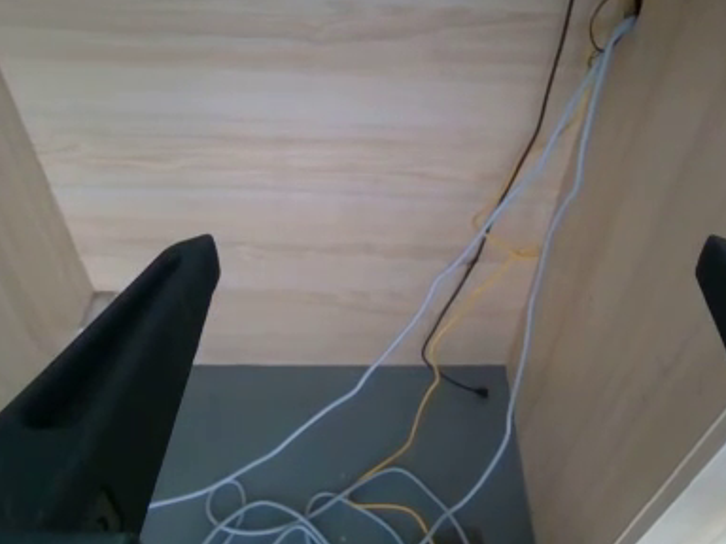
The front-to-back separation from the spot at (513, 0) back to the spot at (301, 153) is 16.2 centimeters.
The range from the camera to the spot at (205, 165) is 90.5 centimeters.
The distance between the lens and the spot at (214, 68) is 80.4 centimeters.
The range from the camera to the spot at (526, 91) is 80.6 centimeters.
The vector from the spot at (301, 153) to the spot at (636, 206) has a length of 45.4 centimeters.
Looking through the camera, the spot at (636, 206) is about 67.9 centimeters away.
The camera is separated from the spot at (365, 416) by 115.3 centimeters.
